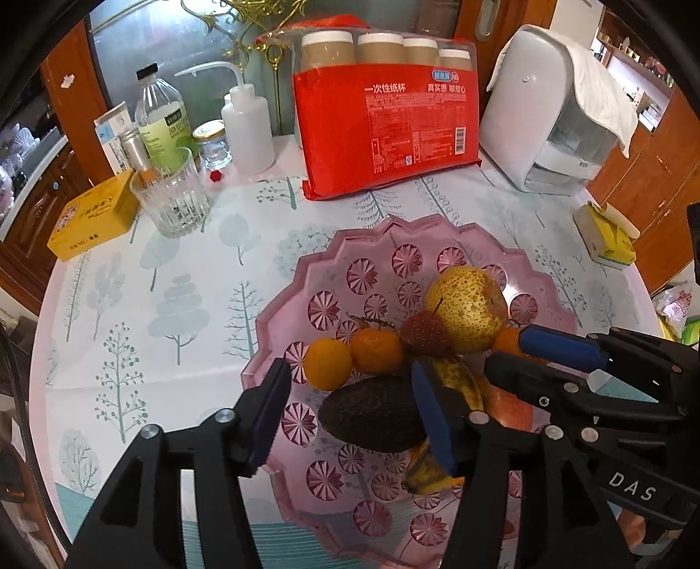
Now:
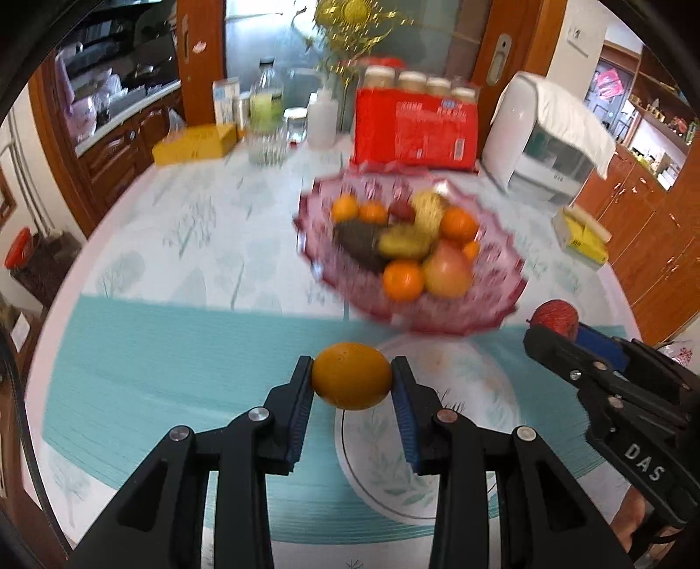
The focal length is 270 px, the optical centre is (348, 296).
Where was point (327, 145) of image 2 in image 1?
[264, 167]
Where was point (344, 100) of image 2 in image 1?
[277, 86]
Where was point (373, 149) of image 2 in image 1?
[338, 169]
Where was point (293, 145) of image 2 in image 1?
[216, 176]
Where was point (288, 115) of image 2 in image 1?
[199, 134]
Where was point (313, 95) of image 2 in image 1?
[227, 98]
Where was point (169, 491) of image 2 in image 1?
on the gripper
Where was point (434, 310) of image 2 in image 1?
hidden
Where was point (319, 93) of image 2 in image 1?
[234, 95]
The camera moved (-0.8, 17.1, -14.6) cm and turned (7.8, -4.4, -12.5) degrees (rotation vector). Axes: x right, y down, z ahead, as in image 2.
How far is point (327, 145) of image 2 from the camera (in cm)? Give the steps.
In image 1: (264, 167)
Lens distortion: too large to triangulate
Estimated depth ≈ 51.5 cm
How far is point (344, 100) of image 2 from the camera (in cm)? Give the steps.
In image 1: (277, 86)
Lens distortion: too large to triangulate
Estimated depth ≈ 53.8 cm
